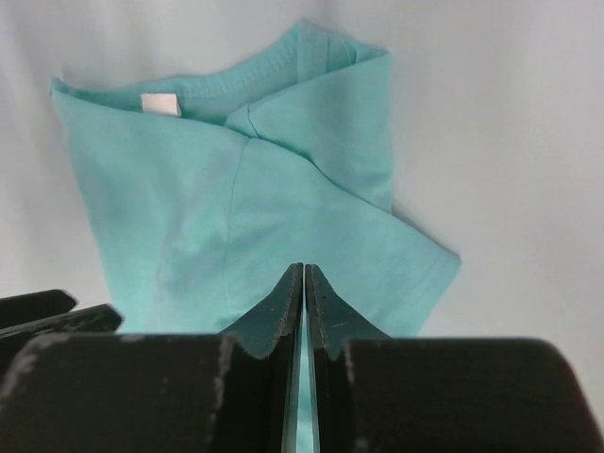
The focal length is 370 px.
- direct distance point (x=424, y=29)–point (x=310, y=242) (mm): 130
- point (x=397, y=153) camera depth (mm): 209
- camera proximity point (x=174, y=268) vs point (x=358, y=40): point (x=358, y=40)
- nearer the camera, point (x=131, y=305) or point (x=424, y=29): point (x=424, y=29)
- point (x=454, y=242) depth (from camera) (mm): 213
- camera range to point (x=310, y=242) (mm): 226
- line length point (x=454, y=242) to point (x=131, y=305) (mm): 231
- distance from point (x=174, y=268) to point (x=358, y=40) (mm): 184
